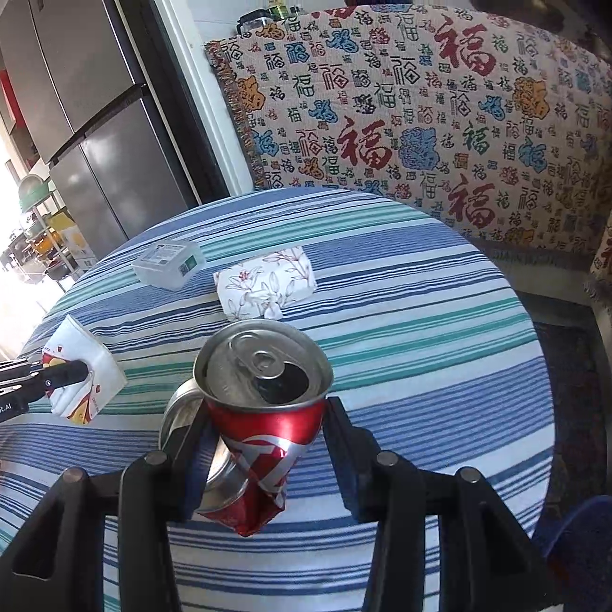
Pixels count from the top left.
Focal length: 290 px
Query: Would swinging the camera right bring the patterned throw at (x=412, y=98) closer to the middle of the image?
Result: yes
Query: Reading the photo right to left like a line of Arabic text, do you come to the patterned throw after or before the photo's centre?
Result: before
